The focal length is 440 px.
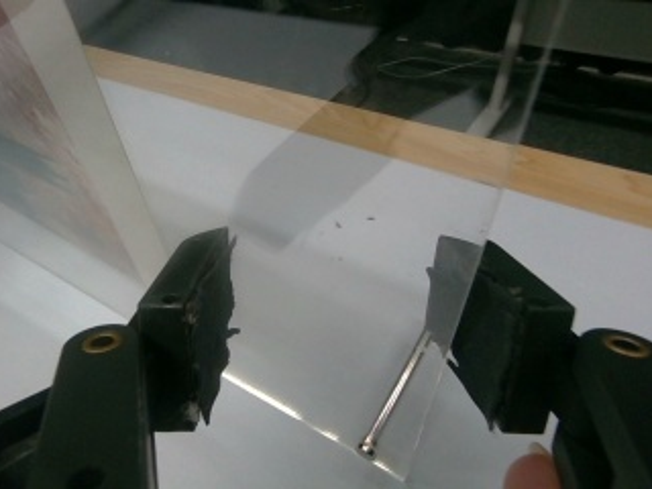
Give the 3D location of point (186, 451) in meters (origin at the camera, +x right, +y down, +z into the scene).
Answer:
(-0.056, 0.083, 0.173)

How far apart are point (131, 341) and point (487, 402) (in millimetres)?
64

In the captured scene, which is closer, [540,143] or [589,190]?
[589,190]

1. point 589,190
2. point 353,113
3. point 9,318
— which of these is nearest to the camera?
point 353,113

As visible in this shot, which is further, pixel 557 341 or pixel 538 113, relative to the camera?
pixel 538 113

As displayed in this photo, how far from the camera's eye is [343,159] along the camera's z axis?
73 mm

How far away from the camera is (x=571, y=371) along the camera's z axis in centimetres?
7.4

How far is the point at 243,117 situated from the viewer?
3.06 inches

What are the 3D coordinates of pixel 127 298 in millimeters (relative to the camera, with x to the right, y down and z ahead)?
(-95, 26, 203)

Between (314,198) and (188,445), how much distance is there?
0.460ft

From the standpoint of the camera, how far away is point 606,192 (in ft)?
1.056

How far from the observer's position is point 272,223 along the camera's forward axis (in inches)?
3.49

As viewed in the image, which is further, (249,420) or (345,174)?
(249,420)

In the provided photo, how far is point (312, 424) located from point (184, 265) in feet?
0.402

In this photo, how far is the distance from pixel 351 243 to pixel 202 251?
0.100ft

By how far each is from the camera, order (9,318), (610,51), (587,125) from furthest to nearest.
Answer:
(587,125) > (610,51) > (9,318)

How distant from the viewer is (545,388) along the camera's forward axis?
0.261ft

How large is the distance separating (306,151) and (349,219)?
0.014 metres

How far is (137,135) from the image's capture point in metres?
0.095

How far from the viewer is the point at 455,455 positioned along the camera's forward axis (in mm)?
175

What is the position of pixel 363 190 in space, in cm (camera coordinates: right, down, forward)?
(0.6, -0.9, 7.5)

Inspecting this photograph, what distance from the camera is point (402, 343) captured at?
0.309ft
